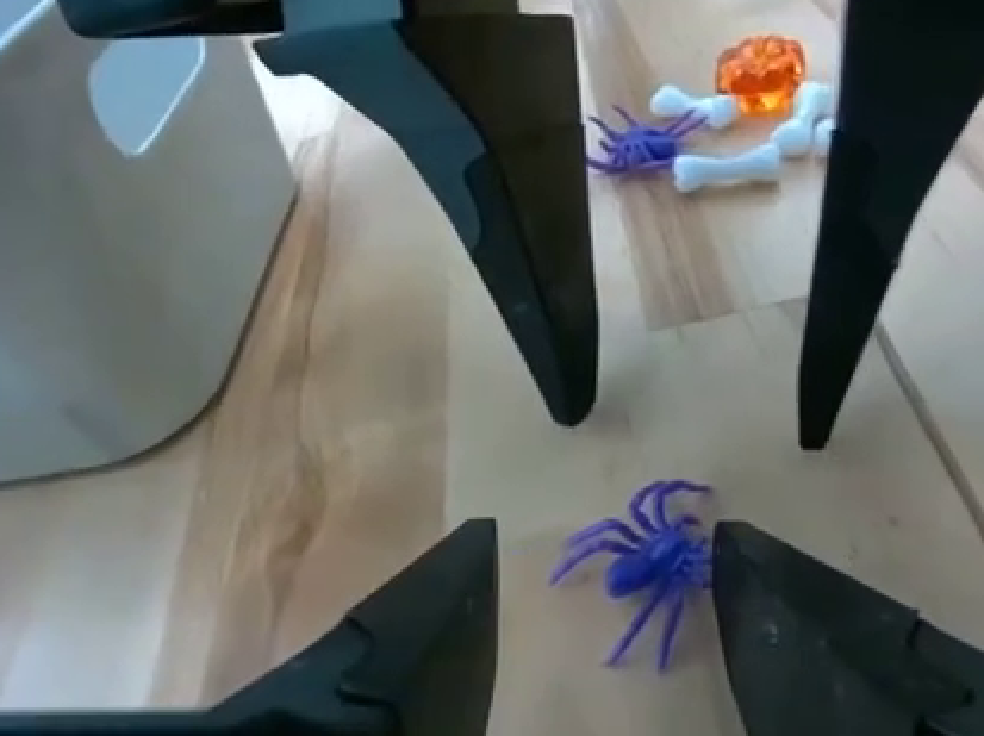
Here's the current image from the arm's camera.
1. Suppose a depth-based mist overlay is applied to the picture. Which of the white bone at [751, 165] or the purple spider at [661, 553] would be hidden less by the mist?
The purple spider.
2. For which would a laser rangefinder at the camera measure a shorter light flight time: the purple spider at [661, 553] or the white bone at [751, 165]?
The purple spider.
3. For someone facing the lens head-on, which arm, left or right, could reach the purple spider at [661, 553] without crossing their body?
Left.
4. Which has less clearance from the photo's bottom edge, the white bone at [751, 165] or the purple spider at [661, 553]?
The purple spider.
